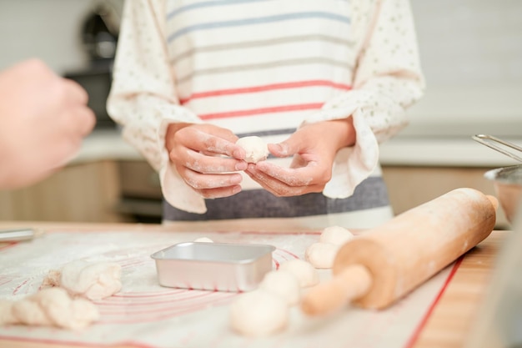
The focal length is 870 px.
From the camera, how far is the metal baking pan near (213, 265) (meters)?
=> roughly 1.018 m
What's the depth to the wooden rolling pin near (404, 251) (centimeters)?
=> roughly 95.2 cm
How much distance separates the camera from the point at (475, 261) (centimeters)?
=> roughly 108.8 cm
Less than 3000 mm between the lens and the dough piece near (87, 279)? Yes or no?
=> yes
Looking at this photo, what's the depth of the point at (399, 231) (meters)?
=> roughly 0.974 m
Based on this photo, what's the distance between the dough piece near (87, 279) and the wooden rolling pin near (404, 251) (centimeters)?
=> roughly 37.4 cm
